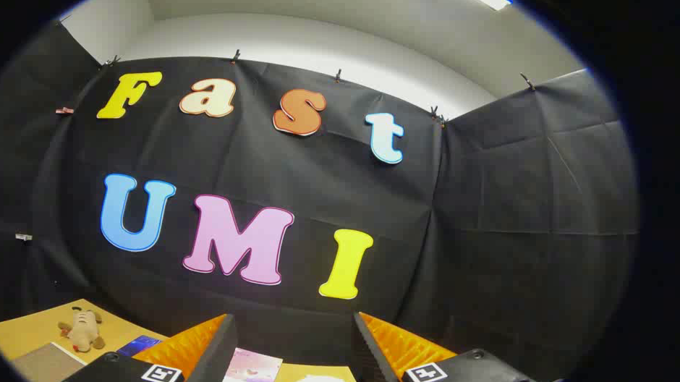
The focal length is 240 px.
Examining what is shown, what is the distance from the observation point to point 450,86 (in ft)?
4.68

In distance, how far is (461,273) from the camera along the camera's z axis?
78.6 cm

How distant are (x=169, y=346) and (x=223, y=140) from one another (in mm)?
866

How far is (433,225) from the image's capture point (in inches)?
39.08

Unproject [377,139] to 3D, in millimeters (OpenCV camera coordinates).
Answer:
(166, -259, 1007)

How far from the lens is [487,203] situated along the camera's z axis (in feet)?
2.62

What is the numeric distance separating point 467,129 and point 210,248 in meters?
1.23

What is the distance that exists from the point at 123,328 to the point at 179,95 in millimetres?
1122

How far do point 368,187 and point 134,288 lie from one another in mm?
1023

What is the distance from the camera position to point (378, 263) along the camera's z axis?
86.5cm

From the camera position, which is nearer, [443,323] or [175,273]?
[175,273]

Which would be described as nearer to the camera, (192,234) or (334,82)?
(192,234)

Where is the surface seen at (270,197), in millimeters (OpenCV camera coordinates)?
(-240, 22, 796)

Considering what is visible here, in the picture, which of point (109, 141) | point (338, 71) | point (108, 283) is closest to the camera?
point (108, 283)

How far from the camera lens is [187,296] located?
0.61 meters

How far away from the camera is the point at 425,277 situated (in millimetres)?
896

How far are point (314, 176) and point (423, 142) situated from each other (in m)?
0.59

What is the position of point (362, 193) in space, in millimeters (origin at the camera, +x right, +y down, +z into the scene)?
(89, 10, 918)

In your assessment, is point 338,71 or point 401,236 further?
point 338,71

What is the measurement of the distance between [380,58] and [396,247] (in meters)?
1.29

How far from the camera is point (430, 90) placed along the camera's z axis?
52.39 inches

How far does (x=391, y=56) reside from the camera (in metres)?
1.33

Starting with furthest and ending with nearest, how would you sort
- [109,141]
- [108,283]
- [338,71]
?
[338,71]
[109,141]
[108,283]
